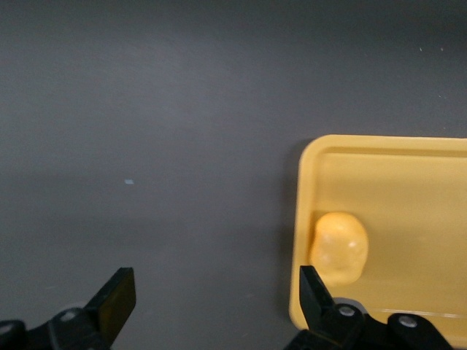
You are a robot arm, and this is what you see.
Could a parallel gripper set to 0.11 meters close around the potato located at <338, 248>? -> yes
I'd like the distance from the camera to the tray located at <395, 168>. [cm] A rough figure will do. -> about 35 centimeters
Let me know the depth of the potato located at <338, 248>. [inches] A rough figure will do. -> about 13 inches
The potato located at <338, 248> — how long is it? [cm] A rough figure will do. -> about 9 centimeters
